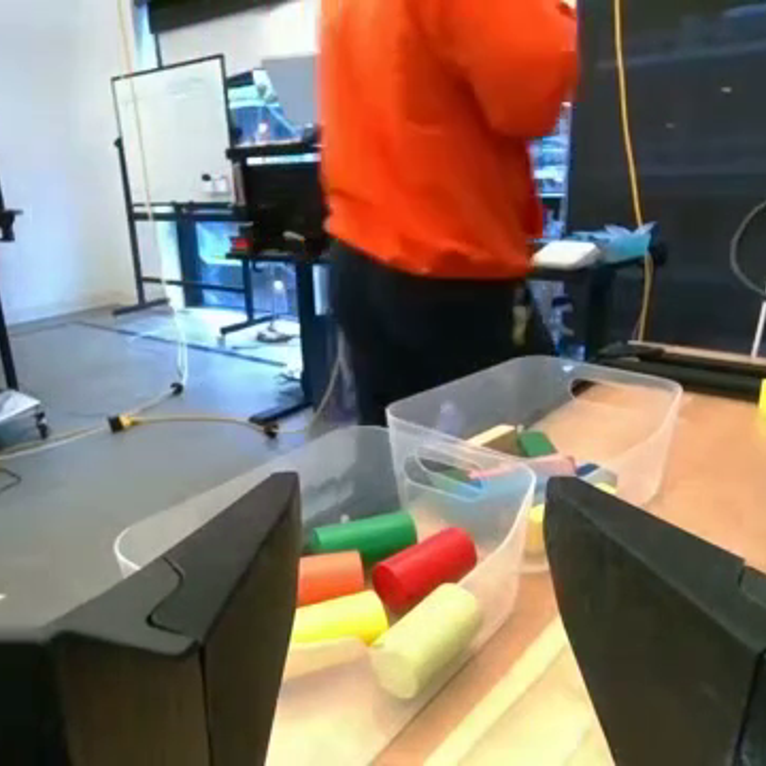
Camera frame question: should the TCP go up or down to point at the green cylinder at (x=377, y=535)? down
Find: distance between gripper tips and the orange cylinder at (x=330, y=573). (in centimeters) approx. 28.1 cm
how much further forward from fingertips to the green cylinder at (x=377, y=535)
(in centimeters) approx. 26.0 cm
